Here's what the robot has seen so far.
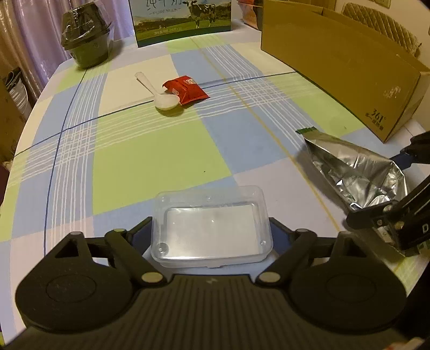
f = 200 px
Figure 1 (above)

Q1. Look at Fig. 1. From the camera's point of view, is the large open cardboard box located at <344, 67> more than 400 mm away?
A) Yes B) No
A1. B) No

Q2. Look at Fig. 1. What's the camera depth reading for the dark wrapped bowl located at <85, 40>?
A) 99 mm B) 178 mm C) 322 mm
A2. C) 322 mm

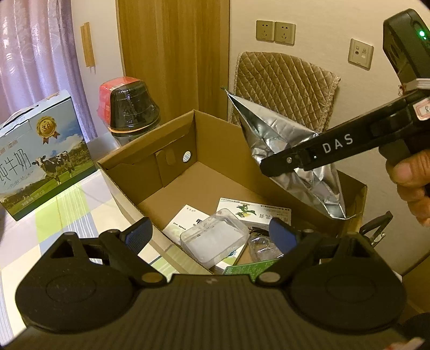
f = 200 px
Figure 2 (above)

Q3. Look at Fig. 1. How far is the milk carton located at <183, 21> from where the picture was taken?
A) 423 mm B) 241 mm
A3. A) 423 mm

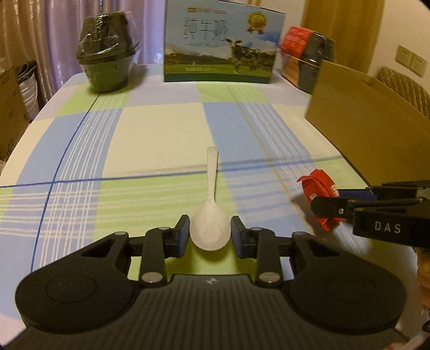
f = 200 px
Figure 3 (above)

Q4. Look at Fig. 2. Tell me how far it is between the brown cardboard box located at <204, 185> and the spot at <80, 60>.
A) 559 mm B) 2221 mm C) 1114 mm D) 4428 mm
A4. C) 1114 mm

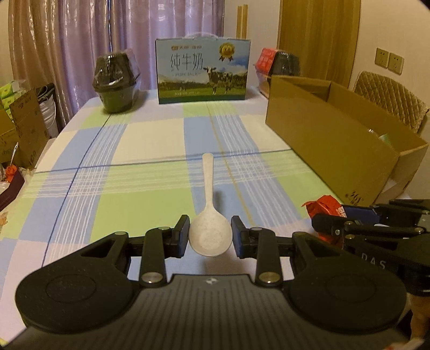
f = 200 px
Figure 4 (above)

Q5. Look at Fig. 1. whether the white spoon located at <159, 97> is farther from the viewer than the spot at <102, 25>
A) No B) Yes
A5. A) No

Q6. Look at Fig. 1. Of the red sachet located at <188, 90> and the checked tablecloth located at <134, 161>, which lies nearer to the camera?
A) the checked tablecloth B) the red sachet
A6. A) the checked tablecloth

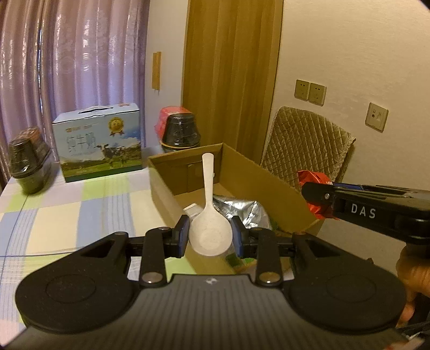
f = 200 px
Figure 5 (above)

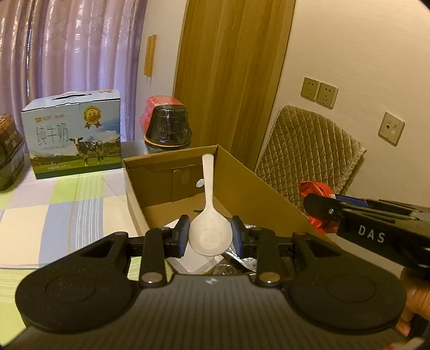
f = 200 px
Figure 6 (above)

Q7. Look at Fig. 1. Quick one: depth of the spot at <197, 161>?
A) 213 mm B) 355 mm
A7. A) 213 mm

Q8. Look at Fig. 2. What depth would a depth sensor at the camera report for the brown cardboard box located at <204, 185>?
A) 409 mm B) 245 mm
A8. A) 409 mm

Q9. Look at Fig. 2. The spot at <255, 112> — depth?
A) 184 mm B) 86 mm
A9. A) 184 mm

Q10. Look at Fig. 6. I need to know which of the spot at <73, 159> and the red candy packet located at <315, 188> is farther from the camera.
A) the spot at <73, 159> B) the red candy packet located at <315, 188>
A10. A) the spot at <73, 159>

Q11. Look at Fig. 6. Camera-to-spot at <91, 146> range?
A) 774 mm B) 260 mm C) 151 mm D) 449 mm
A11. D) 449 mm

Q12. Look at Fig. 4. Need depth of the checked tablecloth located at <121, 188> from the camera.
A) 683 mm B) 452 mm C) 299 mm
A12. C) 299 mm

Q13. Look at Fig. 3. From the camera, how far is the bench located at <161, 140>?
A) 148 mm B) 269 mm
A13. B) 269 mm

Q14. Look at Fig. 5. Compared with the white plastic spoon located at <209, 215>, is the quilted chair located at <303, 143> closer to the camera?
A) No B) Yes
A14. A) No

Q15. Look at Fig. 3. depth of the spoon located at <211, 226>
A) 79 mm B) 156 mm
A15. B) 156 mm

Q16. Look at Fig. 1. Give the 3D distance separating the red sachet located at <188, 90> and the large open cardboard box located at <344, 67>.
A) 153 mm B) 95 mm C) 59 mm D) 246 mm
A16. D) 246 mm

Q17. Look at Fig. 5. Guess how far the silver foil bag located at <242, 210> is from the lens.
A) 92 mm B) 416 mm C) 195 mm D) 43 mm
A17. B) 416 mm

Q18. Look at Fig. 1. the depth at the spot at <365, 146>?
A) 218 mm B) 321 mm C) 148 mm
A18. A) 218 mm

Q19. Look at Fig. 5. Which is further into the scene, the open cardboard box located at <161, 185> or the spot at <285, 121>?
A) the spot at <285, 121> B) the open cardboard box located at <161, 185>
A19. A) the spot at <285, 121>

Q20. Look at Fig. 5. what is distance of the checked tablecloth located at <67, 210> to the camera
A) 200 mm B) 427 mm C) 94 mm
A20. B) 427 mm

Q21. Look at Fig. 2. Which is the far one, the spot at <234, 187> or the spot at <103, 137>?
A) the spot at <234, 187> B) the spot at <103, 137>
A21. B) the spot at <103, 137>

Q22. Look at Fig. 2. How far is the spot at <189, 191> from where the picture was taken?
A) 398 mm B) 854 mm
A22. A) 398 mm

